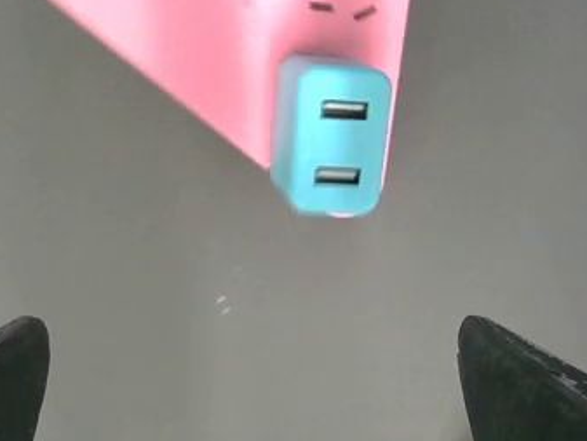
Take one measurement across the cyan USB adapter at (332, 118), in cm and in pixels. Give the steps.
Real size ≈ 4.0 cm
Edge pixels: (324, 214), (337, 65)
Apparent size = √((337 - 324)² + (214 - 65)²) = 150 px
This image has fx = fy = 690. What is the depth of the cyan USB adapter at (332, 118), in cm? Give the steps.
Distance = focal length × real size / apparent size = 690 × 4.0 / 150 = 18.4 cm
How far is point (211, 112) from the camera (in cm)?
22.7
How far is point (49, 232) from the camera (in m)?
0.28
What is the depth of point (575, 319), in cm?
28.2
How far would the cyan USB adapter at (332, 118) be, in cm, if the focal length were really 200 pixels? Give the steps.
Distance = focal length × real size / apparent size = 200 × 4.0 / 150 = 5.3 cm
